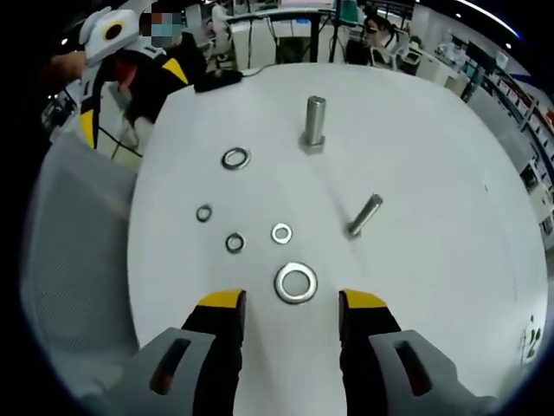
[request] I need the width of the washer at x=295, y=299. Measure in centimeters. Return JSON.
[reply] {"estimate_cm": 3.5}
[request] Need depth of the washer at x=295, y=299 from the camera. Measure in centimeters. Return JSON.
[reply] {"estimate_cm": 13.9}
